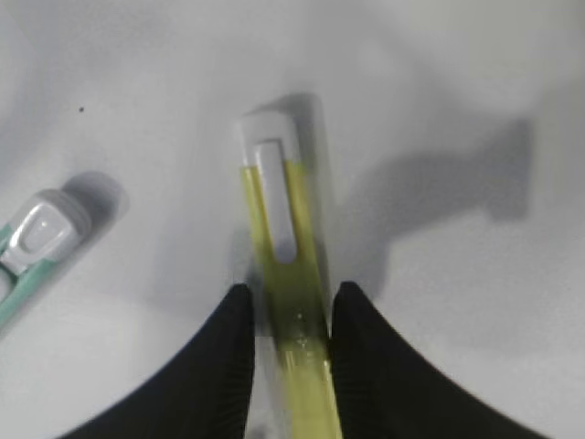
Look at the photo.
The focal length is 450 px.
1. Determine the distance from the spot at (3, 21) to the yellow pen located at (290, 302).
98 mm
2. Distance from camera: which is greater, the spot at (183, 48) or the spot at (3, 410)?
the spot at (3, 410)
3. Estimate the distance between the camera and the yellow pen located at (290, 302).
116 mm
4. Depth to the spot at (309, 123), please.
115 mm
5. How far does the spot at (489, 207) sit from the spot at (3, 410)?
150 mm
